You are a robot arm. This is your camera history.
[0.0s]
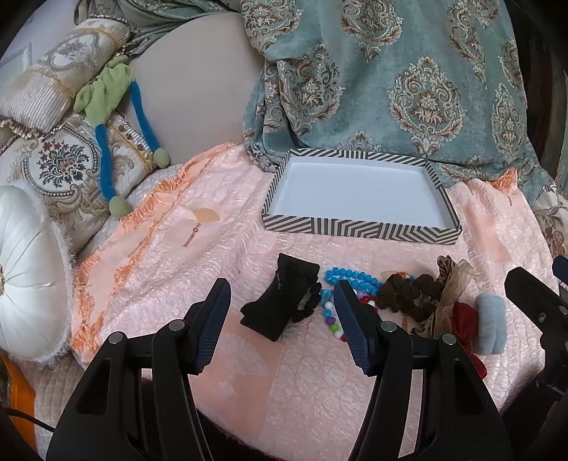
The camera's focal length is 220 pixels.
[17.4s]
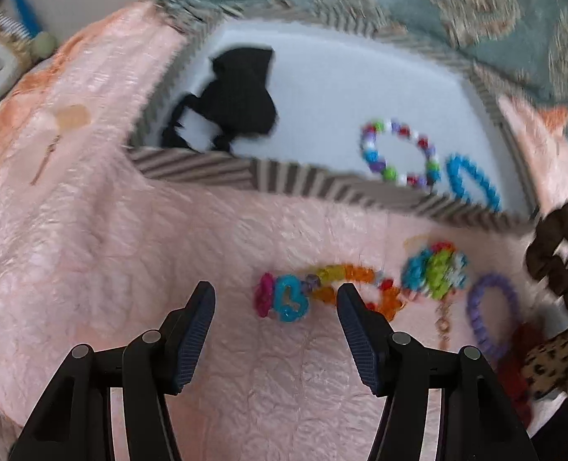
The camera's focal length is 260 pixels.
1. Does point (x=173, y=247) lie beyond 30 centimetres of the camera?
No.
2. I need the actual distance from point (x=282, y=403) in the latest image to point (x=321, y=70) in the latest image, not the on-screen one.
26.4 centimetres.
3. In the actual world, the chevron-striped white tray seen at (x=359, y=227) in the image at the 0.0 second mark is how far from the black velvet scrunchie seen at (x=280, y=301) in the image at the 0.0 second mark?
15.9 centimetres.
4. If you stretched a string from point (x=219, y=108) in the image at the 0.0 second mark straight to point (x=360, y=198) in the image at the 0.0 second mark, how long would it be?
48.4 centimetres.
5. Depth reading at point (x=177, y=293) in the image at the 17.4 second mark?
12.7 centimetres.
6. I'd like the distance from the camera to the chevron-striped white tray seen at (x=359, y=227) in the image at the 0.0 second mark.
30.5 centimetres.
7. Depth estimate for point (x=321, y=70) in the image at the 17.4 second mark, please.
21.0 centimetres.
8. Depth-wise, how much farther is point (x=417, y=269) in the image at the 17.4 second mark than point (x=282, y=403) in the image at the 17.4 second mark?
3.2 centimetres.
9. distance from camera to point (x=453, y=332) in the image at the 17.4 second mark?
13.2 centimetres.
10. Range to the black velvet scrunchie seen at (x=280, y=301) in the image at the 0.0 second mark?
23.0 centimetres.
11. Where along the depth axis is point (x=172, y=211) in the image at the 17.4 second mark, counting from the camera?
14.5 centimetres.
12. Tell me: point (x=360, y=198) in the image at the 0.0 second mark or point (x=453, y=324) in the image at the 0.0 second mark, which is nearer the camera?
Point (x=453, y=324) in the image at the 0.0 second mark.
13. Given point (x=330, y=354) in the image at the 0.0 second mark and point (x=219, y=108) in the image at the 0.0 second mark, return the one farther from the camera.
Point (x=219, y=108) in the image at the 0.0 second mark.
